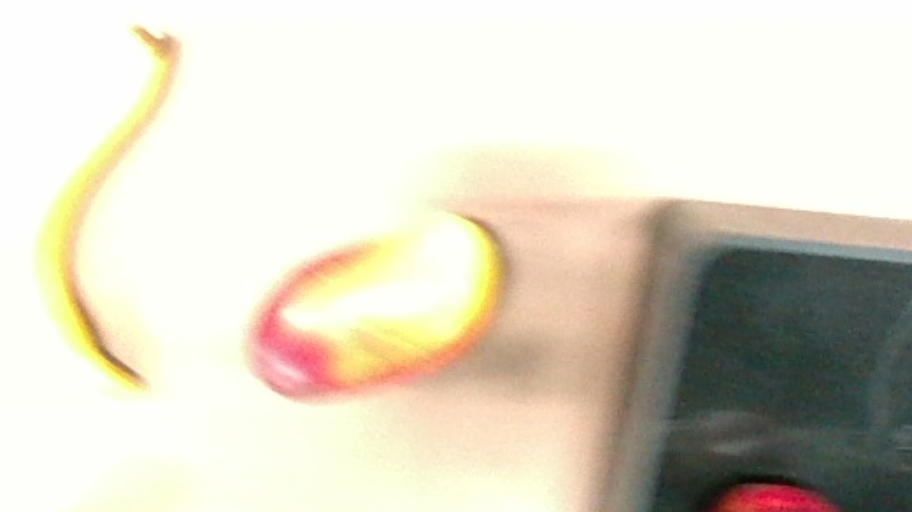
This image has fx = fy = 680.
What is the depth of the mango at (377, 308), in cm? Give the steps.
Physical size ≈ 6.0 cm
Endpoints: (354, 249), (405, 376)
Apparent size = √((405 − 354)² + (376 − 249)²) = 137 px
Distance from the camera = focal length × physical size ÷ apparent size = 680 × 6.0 ÷ 137 = 29.8 cm
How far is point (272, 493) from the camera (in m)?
0.398
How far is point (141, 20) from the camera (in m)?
0.296
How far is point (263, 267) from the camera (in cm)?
33.9
